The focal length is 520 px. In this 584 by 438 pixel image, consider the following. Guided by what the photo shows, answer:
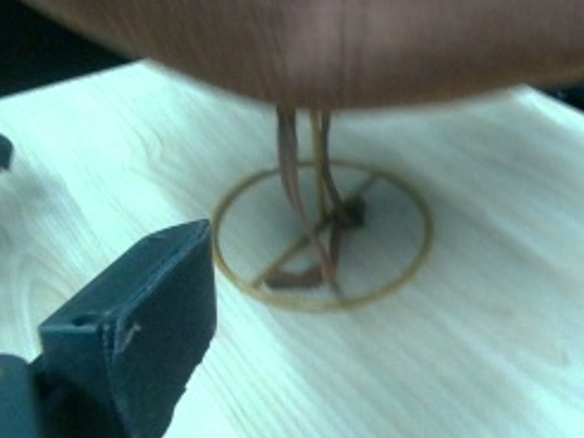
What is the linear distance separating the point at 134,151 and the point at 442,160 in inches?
10.37

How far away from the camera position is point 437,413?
0.258 m

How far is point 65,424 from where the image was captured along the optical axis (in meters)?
0.068

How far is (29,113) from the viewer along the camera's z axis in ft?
1.729

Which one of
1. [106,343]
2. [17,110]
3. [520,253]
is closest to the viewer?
[106,343]

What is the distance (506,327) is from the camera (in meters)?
0.292

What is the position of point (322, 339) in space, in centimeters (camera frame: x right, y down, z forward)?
(1.9, 7.0, 29.9)

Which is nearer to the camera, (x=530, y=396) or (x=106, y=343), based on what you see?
(x=106, y=343)

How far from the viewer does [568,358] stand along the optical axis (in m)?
0.272

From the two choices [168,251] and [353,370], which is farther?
[353,370]

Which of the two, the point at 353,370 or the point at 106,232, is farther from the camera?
the point at 106,232

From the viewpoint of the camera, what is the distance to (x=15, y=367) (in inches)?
2.60

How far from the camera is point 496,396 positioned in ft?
0.854

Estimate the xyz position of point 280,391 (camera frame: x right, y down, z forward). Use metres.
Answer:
(-0.006, 0.092, 0.277)

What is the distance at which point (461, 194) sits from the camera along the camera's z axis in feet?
1.279

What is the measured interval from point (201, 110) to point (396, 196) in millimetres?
224

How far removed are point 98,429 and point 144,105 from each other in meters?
0.494

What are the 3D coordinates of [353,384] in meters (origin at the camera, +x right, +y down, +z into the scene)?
(0.034, 0.089, 0.275)

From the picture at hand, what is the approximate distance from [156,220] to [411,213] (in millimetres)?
187

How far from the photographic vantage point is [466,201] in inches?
15.07

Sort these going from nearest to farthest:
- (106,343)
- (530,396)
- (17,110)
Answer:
1. (106,343)
2. (530,396)
3. (17,110)

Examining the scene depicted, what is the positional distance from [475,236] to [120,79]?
413 millimetres

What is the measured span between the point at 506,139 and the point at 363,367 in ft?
0.891
